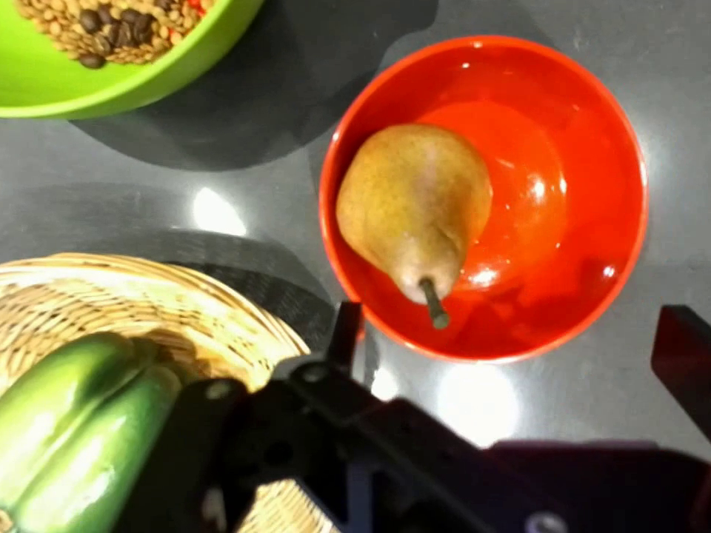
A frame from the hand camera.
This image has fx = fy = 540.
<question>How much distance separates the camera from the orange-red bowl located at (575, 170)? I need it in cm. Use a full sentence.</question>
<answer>The distance between the lens and the orange-red bowl located at (575, 170) is 26.8 cm.</answer>
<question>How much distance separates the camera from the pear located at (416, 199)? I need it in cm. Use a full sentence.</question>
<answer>The distance between the lens and the pear located at (416, 199) is 19.2 cm.</answer>
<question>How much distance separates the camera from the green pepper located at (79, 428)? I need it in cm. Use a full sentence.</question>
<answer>The distance between the lens and the green pepper located at (79, 428) is 21.9 cm.</answer>
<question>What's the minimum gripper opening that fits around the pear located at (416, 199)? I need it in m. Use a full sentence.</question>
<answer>The span of the pear located at (416, 199) from edge to edge is 0.058 m.</answer>
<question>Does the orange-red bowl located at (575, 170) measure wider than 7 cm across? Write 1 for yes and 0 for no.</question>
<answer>1</answer>
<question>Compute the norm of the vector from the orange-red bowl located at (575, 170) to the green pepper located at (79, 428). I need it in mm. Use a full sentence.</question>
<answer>The actual distance between the orange-red bowl located at (575, 170) and the green pepper located at (79, 428) is close to 247 mm.</answer>
